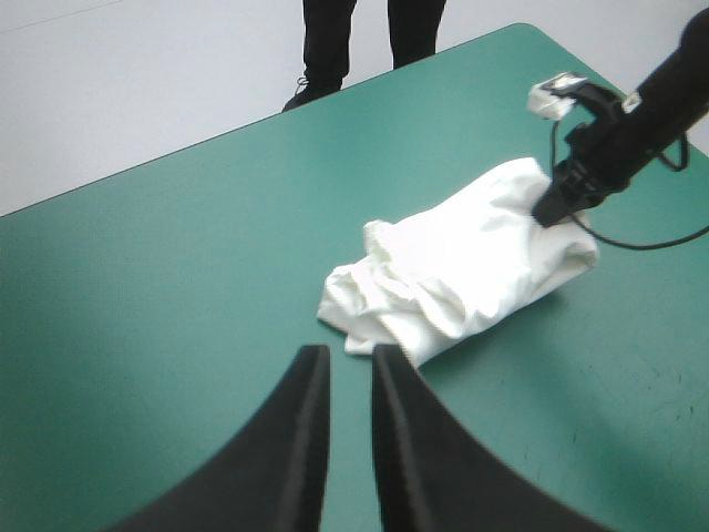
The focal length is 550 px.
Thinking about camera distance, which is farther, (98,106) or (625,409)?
(98,106)

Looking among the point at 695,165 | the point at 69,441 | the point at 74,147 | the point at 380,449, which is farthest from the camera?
the point at 74,147

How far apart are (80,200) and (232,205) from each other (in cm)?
17.1

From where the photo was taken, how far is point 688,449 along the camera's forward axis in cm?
50.5

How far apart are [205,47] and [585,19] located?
1513 millimetres

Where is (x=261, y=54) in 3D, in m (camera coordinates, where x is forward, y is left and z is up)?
(2.088, 0.334, 0.699)

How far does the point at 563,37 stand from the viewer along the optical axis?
215.6 centimetres

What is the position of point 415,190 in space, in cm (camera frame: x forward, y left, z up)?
(67.0, -8.1, 6.0)

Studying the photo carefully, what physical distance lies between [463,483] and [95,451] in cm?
49.4

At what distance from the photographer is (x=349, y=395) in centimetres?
51.5

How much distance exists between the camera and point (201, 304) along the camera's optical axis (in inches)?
22.19

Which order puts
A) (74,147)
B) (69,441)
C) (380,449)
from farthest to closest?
(74,147), (69,441), (380,449)

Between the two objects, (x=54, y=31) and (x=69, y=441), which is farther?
(x=54, y=31)

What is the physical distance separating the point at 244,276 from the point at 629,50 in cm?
209.3

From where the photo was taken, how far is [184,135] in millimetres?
1809

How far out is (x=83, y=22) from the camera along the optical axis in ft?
6.988

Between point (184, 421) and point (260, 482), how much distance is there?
466mm

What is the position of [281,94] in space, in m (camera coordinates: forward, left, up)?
(1.960, 0.243, 0.515)

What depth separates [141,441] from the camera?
0.482 metres

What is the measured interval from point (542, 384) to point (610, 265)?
0.583 feet

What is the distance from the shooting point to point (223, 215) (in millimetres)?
631

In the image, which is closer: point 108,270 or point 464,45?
point 108,270

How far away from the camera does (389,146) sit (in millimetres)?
711
